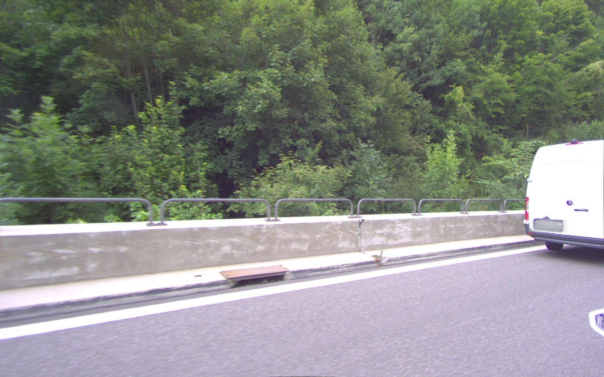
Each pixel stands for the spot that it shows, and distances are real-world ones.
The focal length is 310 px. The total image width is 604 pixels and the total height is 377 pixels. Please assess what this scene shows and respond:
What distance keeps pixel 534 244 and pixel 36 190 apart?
11017 millimetres

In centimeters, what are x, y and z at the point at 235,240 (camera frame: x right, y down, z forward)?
(-120, 83, 540)

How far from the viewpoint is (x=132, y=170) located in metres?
10.2

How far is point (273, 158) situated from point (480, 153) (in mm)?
20955

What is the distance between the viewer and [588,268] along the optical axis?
5805mm

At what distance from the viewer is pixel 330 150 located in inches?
575

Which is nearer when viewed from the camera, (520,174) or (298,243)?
(298,243)

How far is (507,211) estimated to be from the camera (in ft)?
22.8

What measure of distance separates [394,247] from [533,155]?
3.47 m

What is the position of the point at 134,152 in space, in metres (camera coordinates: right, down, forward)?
(-5.81, -1.26, 10.59)

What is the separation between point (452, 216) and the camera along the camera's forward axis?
8.49 m

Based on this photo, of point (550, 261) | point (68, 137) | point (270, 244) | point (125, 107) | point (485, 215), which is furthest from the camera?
point (125, 107)

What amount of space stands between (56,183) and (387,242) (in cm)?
792

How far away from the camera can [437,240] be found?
8101mm

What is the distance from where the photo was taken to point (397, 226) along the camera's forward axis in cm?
738

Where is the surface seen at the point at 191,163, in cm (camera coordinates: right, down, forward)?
(-442, -104, 1213)

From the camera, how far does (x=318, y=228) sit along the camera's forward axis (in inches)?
248

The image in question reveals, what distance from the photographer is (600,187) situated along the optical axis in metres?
5.70

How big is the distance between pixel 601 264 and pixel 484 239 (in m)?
2.39

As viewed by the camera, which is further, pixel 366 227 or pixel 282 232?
pixel 366 227

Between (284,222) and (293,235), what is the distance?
315 millimetres

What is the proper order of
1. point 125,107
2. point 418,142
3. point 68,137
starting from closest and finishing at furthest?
point 68,137, point 125,107, point 418,142

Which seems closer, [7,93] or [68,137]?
[68,137]
